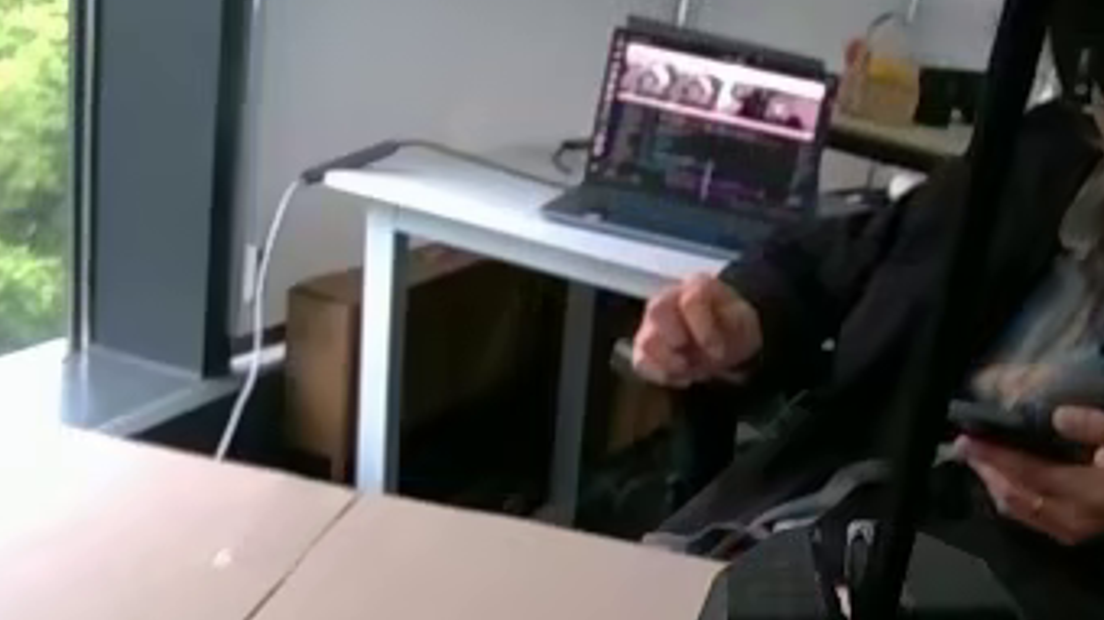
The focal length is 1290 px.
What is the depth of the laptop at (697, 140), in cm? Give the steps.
Actual span ≈ 27.8 cm
Opposite edges: (594, 117), (815, 168)
Span in pixels = √((815 − 594)² + (168 − 117)²) = 227 px
Depth = focal length × actual span / span in pixels = 1290 × 27.8 / 227 = 158.0 cm
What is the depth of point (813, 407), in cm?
106.5
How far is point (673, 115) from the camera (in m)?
1.56
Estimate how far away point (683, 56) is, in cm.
155.7
